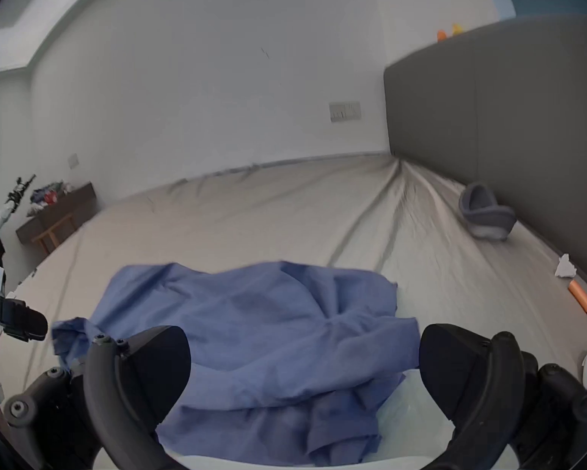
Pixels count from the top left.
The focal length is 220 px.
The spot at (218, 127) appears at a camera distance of 44 inches.
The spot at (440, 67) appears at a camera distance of 18 inches.
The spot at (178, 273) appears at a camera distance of 15 inches.
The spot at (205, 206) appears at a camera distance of 30 inches.
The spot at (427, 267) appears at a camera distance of 12 inches.
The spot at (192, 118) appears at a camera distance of 42 inches.
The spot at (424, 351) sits 3 inches from the camera.
